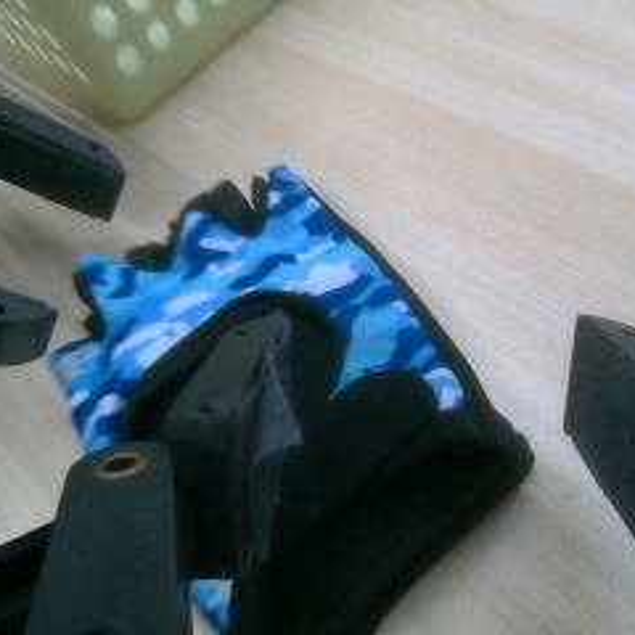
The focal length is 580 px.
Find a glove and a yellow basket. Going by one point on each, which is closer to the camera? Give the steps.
Glove: pixel (377, 456), depth: about 12.0 cm
Yellow basket: pixel (123, 46), depth: about 20.5 cm
Comparison: 12.0 < 20.5
Closer to the camera: glove
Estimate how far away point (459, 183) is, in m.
0.180
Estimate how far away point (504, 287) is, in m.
0.160
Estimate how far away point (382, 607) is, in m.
0.123
